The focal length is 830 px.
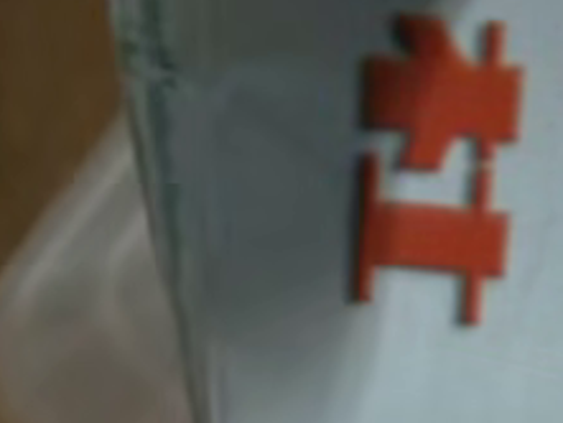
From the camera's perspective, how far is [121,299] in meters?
0.272

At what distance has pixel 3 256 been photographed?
281 mm

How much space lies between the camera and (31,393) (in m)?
0.285

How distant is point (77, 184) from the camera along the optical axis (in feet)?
0.887

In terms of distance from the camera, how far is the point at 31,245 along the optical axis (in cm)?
27.8

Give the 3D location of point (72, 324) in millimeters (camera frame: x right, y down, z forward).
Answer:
(-65, 35, 278)

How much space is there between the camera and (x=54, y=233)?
0.903ft

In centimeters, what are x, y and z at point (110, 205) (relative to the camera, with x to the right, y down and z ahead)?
(-5.2, -0.3, 26.9)

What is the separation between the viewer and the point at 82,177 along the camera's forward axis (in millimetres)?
270

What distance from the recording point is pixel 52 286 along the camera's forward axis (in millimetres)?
278

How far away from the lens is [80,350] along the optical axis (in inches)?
10.97
